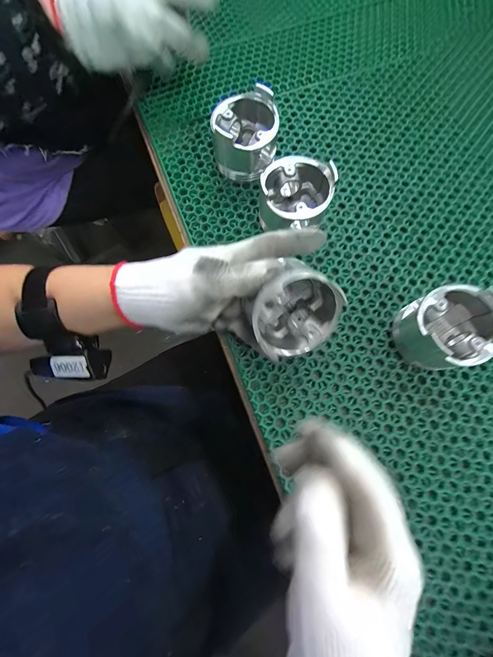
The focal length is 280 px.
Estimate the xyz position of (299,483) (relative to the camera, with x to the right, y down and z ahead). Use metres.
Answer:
(0.027, 0.079, 0.141)

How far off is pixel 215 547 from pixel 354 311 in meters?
0.291

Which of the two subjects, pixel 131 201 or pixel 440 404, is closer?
pixel 440 404

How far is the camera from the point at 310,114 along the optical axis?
34.9 cm

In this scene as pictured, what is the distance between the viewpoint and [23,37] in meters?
0.270

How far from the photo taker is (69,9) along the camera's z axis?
0.932ft

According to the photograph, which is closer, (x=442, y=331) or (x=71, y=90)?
(x=442, y=331)

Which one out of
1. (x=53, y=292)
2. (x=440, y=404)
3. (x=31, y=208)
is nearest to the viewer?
(x=53, y=292)

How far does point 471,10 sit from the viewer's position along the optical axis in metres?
0.381

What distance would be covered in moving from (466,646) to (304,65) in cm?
62.6

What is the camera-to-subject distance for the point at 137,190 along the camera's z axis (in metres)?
0.651

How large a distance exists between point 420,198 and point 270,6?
355 mm

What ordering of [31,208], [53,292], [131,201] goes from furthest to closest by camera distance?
[131,201]
[31,208]
[53,292]

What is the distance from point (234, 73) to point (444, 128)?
273 millimetres

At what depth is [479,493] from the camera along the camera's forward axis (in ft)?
0.826

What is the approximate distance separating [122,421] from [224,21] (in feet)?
1.788

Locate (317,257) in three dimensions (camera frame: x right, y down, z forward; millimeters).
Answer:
(78, -78, 305)

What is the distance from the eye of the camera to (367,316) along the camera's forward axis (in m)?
0.291

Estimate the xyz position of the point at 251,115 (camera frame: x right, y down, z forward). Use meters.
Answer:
(0.006, -0.238, 0.310)

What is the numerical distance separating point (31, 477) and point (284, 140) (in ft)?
1.335

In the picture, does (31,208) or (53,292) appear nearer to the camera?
(53,292)

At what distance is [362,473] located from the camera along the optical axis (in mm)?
135

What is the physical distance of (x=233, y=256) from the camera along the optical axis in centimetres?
22.0
